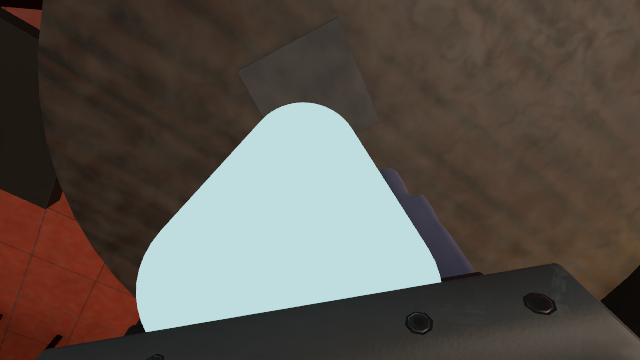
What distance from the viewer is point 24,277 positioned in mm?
1519

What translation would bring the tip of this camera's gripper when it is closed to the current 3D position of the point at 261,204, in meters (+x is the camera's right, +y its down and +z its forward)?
(-0.024, 0.001, -0.003)

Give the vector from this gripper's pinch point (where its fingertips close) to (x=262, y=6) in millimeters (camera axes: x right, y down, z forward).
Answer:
(-63, -213, 213)

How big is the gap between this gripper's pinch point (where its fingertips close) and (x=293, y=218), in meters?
0.01

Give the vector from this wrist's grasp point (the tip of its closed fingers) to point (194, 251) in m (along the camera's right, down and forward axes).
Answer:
(-0.032, 0.010, -0.062)

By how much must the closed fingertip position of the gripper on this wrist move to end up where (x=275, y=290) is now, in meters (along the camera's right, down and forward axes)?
(-0.012, 0.030, -0.039)

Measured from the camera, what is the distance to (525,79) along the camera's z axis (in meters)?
0.40

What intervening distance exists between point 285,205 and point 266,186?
107mm

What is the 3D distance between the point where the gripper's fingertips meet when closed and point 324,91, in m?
0.28

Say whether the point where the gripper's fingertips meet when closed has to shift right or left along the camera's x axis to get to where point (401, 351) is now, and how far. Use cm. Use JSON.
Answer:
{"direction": "right", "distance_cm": 1.8}

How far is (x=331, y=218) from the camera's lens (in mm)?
150

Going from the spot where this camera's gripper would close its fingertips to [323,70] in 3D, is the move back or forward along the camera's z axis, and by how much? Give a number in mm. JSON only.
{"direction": "forward", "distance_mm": 238}

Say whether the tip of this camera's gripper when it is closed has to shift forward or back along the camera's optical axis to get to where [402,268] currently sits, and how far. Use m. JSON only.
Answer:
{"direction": "back", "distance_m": 0.065}

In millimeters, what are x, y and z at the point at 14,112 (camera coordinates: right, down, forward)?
(-671, -148, 686)

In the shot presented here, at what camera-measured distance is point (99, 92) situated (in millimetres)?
404

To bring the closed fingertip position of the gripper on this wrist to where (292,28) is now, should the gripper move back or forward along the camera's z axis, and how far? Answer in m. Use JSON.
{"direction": "forward", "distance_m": 0.223}

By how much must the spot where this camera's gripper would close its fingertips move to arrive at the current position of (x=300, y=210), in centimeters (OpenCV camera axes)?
(-0.6, 0.5, 1.0)

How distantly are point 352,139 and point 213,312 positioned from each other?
0.07 meters

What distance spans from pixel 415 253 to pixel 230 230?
7.1 centimetres

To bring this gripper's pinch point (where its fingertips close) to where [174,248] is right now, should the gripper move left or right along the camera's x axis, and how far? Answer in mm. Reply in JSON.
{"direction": "left", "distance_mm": 31}
